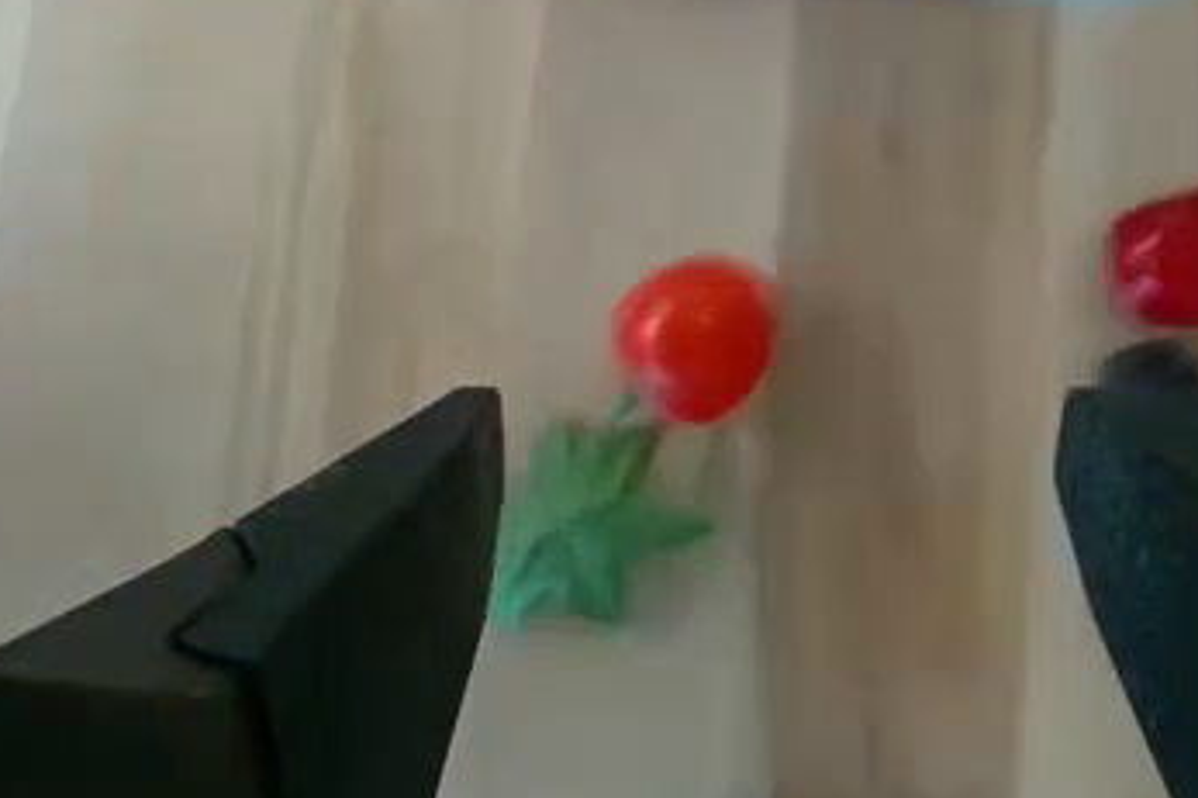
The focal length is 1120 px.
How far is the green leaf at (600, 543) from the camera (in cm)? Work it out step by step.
Real size ≈ 3.0 cm
Edges: (600, 430), (600, 623)
Apparent size = 623 - 430 = 193 px
Distance from the camera = focal length * real size / apparent size = 1120 * 3.0 / 193 = 17.4 cm
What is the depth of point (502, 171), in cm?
19.3
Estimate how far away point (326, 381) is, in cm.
18.9
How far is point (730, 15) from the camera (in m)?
0.197
